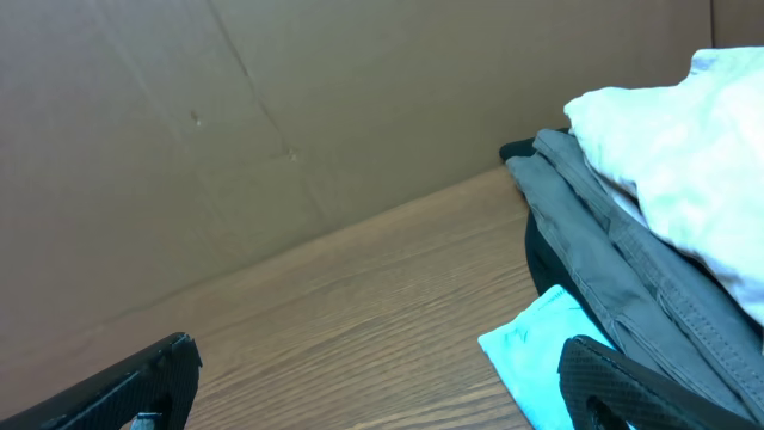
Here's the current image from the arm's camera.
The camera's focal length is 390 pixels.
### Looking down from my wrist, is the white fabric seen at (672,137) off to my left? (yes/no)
No.

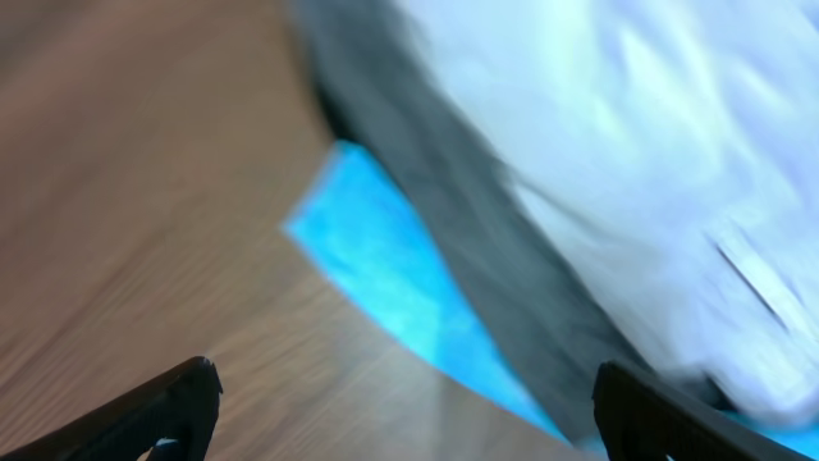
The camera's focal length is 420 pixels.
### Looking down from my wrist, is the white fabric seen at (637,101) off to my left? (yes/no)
No.

